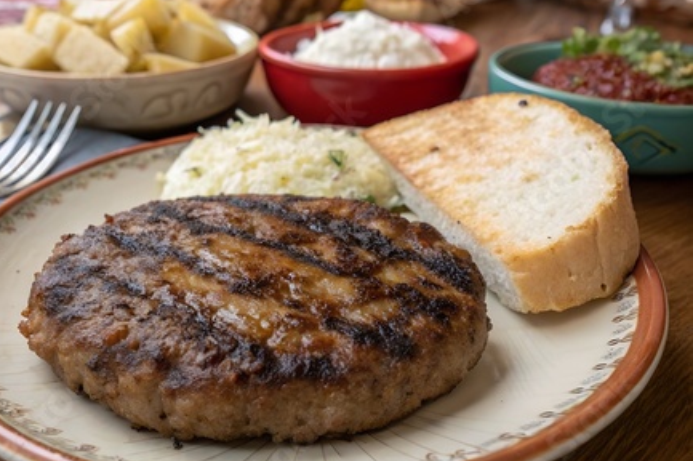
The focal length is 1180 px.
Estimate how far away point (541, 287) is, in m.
0.44
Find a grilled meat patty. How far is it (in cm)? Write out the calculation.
Pixel: (260, 317)
Opposite edges: (23, 314), (487, 320)
Size in pixels = √((487 - 23)² + (320 - 314)²) = 464 px
True size ≈ 15.9 cm
Depth = focal length · true size / size in pixels = 1180 · 15.9 / 464 = 40.4 cm
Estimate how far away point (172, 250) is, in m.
0.43
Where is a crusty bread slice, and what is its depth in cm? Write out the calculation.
Pixel: (520, 196)
Opposite edges: (396, 119), (632, 266)
Size in pixels = √((632 - 396)² + (266 - 119)²) = 278 px
True size ≈ 11.3 cm
Depth = focal length · true size / size in pixels = 1180 · 11.3 / 278 = 48.0 cm
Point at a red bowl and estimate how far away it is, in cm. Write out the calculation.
Pixel: (364, 84)
Opposite edges: (268, 82), (468, 76)
Size in pixels = √((468 - 268)² + (82 - 76)²) = 200 px
True size ≈ 10.4 cm
Depth = focal length · true size / size in pixels = 1180 · 10.4 / 200 = 61.4 cm
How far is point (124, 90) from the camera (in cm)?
59.8
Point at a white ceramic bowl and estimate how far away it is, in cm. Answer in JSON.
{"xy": [132, 88], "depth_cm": 59.8}
